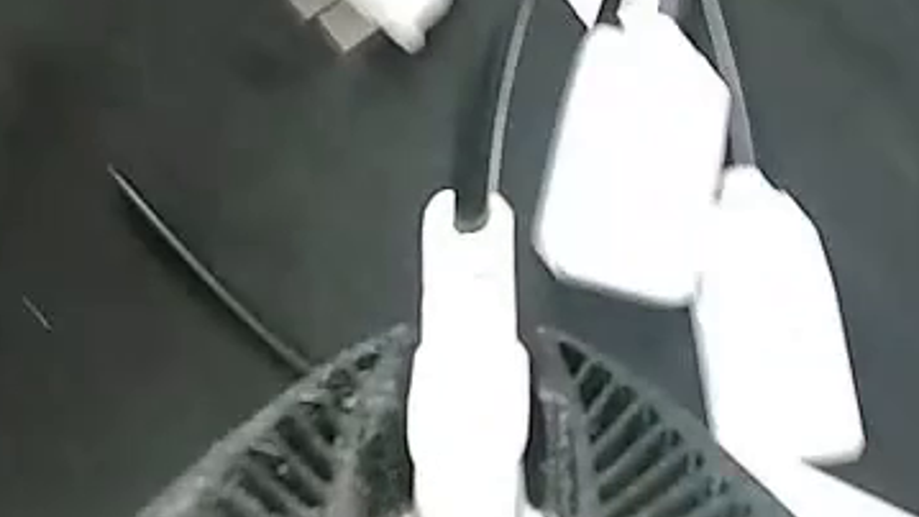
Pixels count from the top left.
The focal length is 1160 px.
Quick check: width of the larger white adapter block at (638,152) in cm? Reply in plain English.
The larger white adapter block at (638,152) is approximately 3.5 centimeters in width.

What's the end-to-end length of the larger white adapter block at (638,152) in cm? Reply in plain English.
The object referred to as the larger white adapter block at (638,152) is roughly 5.9 centimeters long.

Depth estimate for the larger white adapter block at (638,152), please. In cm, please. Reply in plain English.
The camera is separated from the larger white adapter block at (638,152) by 24.0 centimeters.

